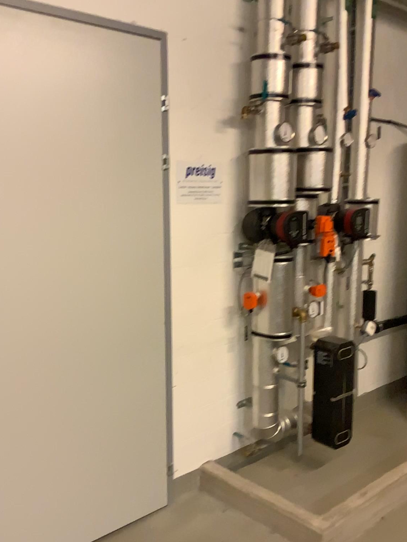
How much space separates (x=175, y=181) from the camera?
270 cm

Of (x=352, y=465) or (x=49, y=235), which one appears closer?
(x=49, y=235)

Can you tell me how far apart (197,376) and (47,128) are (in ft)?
4.67

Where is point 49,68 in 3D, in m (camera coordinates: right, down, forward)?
(-0.58, -0.76, 2.19)

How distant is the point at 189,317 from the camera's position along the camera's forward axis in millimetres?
2834

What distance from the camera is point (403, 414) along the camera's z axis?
157 inches

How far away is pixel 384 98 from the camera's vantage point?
13.0 ft

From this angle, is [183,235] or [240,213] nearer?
[183,235]

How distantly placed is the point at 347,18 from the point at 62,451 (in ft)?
9.16

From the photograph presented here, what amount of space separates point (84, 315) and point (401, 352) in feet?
9.27

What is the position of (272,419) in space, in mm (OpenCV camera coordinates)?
(377, 818, 3100)

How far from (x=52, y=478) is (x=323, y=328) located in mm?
1674

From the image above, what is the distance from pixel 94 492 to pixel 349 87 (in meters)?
2.59

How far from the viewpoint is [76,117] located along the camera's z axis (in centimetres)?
228

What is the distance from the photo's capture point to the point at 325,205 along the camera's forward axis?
304cm

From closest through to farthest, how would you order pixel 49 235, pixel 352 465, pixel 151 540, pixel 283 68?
pixel 49 235
pixel 151 540
pixel 283 68
pixel 352 465

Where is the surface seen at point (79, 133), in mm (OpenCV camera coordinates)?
(-495, -549, 2299)

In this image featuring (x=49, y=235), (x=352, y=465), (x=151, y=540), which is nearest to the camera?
(x=49, y=235)

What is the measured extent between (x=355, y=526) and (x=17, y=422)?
1593 mm

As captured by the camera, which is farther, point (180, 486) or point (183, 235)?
point (180, 486)

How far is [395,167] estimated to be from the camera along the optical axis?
406cm

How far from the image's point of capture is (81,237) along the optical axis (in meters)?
2.36

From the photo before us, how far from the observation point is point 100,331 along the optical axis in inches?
97.2
